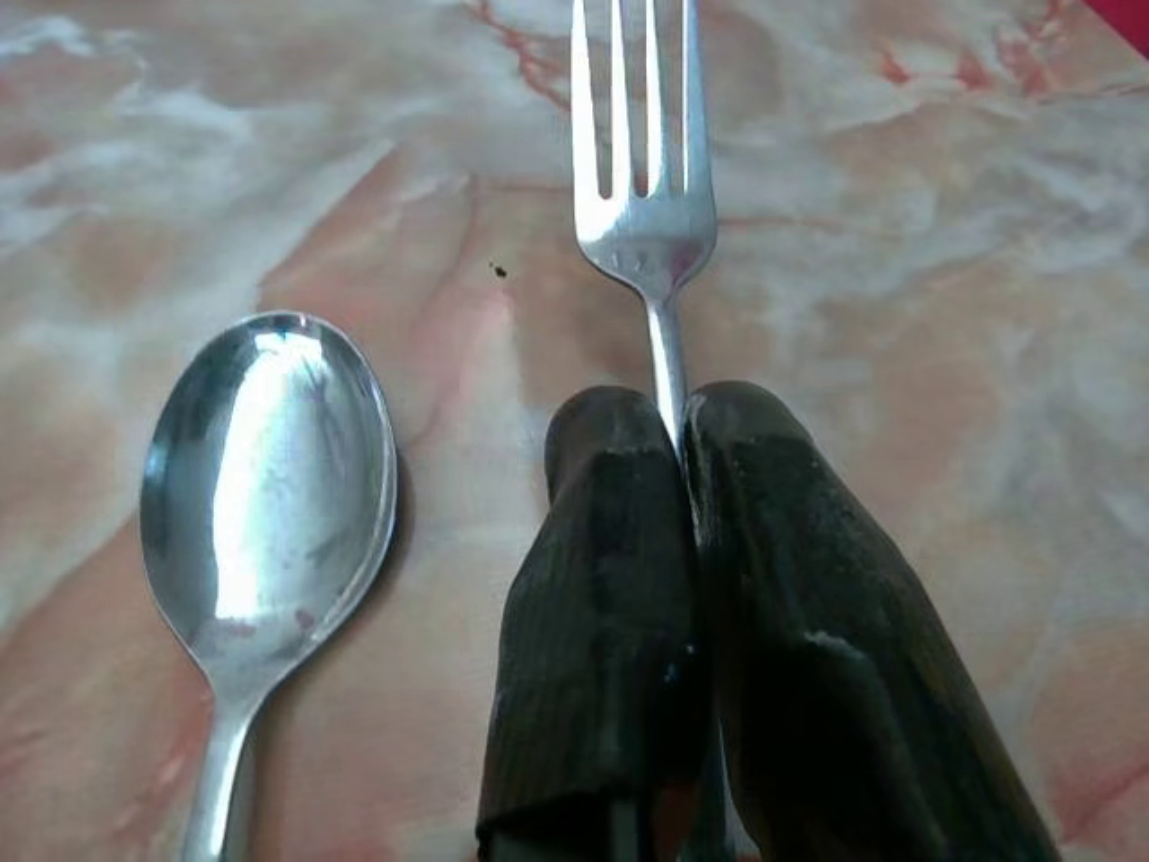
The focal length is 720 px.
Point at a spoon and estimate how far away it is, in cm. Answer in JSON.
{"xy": [266, 496], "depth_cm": 12.2}
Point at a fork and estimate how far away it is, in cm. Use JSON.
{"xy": [647, 234], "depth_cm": 14.3}
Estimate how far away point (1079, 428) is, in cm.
13.6
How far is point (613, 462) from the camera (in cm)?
7.8
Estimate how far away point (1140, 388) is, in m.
0.142
